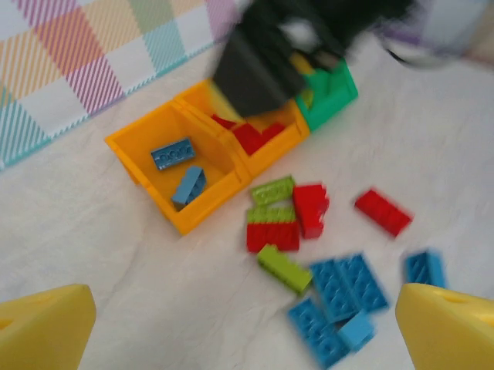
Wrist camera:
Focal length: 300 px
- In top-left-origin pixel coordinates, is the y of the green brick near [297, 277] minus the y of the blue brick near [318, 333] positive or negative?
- Negative
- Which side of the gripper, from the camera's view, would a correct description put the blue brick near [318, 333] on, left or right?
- Right
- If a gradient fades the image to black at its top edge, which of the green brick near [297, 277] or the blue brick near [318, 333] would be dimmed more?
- The green brick
